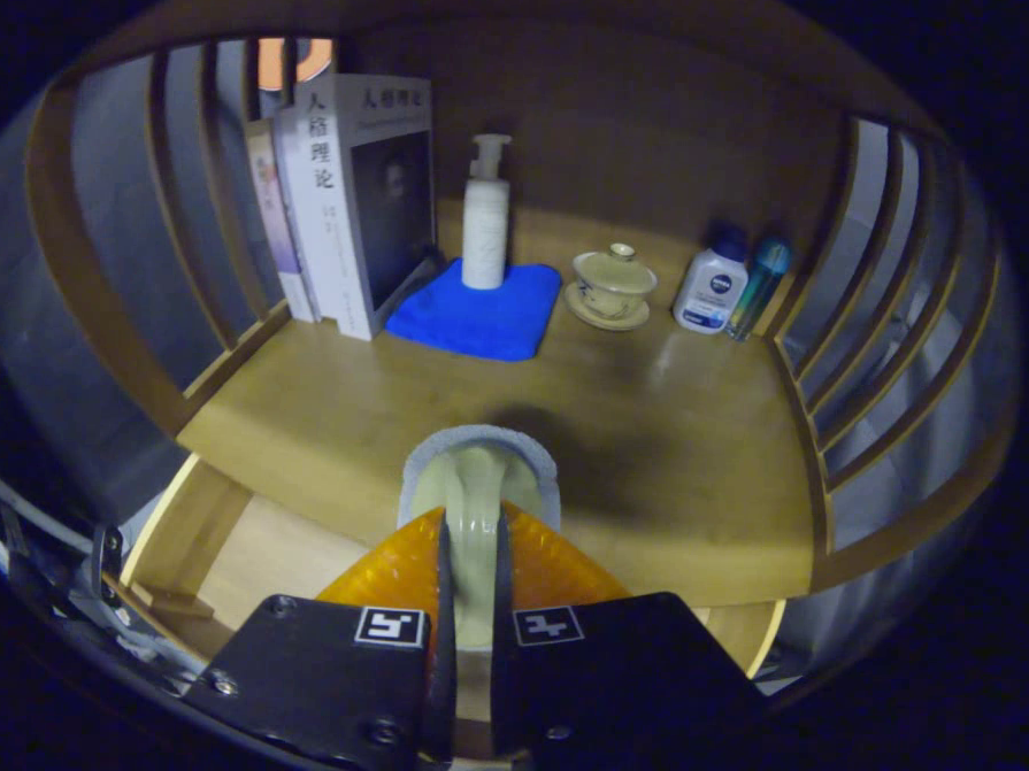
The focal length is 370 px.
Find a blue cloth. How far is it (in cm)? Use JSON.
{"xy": [481, 324], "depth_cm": 32.2}
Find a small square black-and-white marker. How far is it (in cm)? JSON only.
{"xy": [389, 625], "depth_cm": 5.9}
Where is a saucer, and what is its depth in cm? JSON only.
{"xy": [623, 324], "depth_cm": 34.3}
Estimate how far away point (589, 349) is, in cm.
33.2
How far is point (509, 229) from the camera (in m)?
0.383
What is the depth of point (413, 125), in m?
0.270
